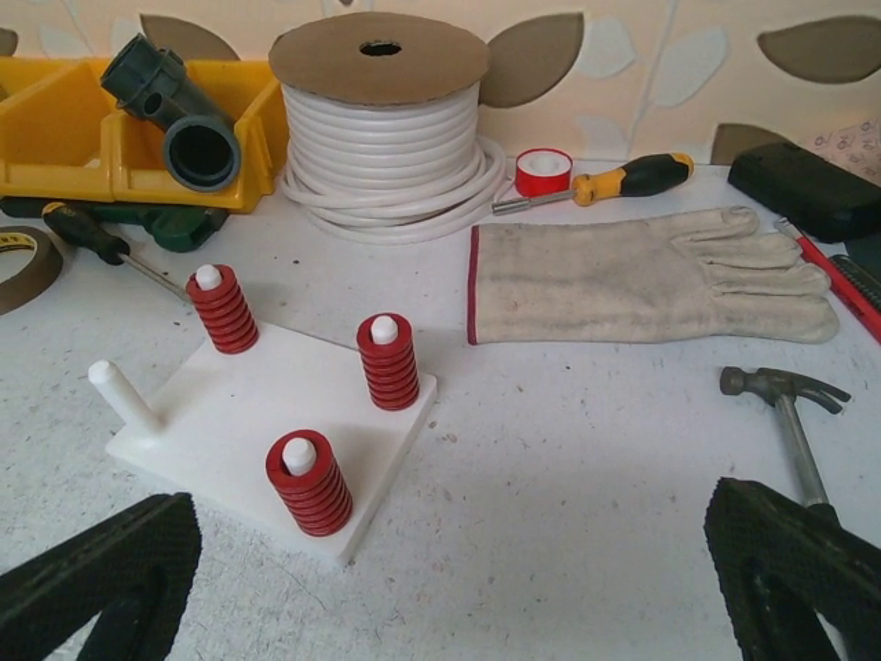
Prompt: How far am I from the screwdriver at pixel (650, 175), measured at the fingertips?
A. 0.742 meters
B. 1.262 meters
C. 2.147 meters
D. 0.437 meters
Response: D. 0.437 meters

Prompt: What about the small red spring at pixel (222, 306), within 0.1 meters of the jaw tips?
A. Yes
B. No
Response: B. No

Prompt: I need to line up with the bare white peg at pixel (105, 375). How far sideways?
A. left by 0.169 meters
B. right by 0.169 meters
Response: A. left by 0.169 meters

Prompt: How much more forward travel do the fingers need to be level with the bare white peg at pixel (105, 375)?
A. 0.071 meters
B. 0.033 meters
C. 0.152 meters
Response: C. 0.152 meters

